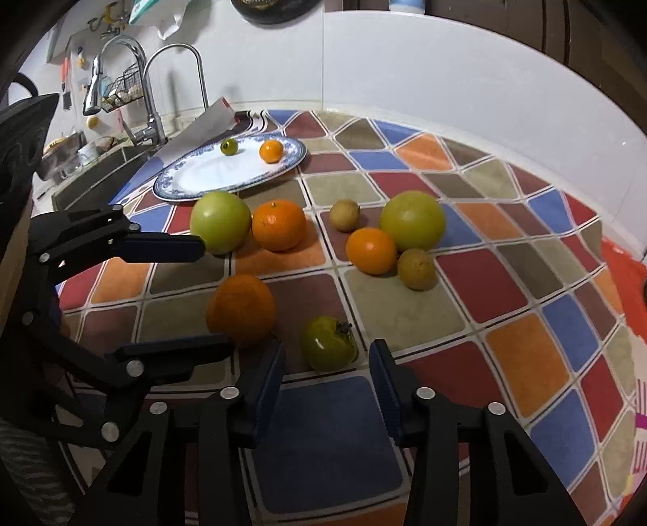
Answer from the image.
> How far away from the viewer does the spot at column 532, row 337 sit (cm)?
approx. 13.7 cm
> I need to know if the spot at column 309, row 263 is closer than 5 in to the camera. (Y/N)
N
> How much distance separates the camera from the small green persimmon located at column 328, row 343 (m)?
approx. 0.118 m
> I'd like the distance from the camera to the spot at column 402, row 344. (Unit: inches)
approx. 5.6 in
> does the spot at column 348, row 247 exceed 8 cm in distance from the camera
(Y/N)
Y
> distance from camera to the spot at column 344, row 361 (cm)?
approx. 11.8 cm
